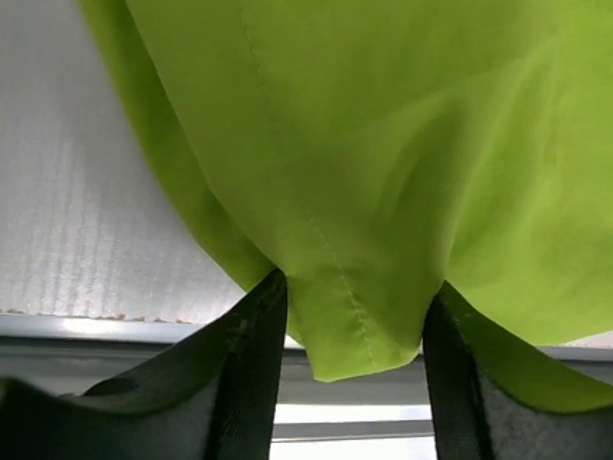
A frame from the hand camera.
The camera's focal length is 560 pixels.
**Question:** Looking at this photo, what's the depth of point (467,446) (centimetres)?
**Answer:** 7.8 cm

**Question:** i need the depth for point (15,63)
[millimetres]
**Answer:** 108 mm

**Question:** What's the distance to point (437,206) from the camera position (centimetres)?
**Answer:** 13.3 cm

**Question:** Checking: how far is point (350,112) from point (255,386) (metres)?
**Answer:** 0.059 m

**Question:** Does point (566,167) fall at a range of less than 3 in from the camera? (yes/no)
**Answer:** no

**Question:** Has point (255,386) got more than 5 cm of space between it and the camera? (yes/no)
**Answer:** yes

